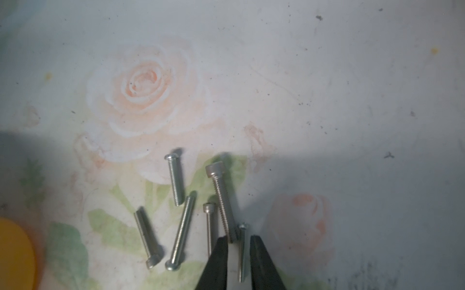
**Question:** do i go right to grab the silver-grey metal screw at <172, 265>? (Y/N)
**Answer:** N

